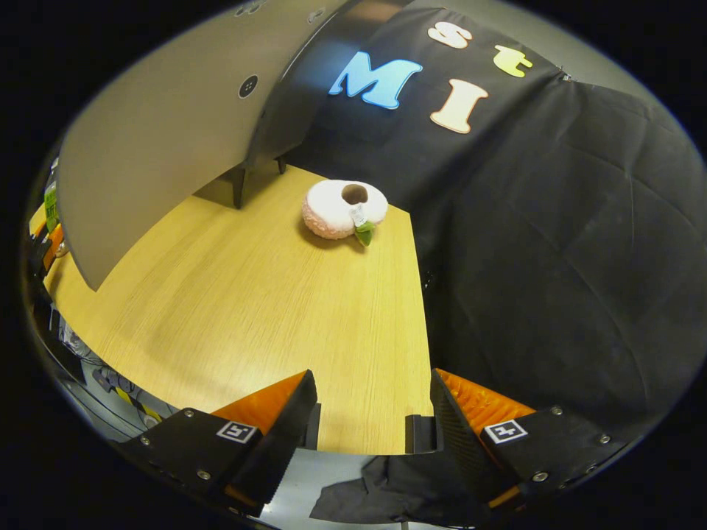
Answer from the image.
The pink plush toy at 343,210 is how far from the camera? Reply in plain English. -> Measured from the camera, the pink plush toy at 343,210 is 453 millimetres away.
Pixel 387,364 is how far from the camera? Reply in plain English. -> Measured from the camera, pixel 387,364 is 331 millimetres away.
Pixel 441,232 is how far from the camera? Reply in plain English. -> Measured from the camera, pixel 441,232 is 925 millimetres away.
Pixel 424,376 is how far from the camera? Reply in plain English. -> Measured from the camera, pixel 424,376 is 334 millimetres away.
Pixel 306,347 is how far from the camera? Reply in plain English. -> Measured from the camera, pixel 306,347 is 311 millimetres away.
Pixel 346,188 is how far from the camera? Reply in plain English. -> Measured from the camera, pixel 346,188 is 471 millimetres away.
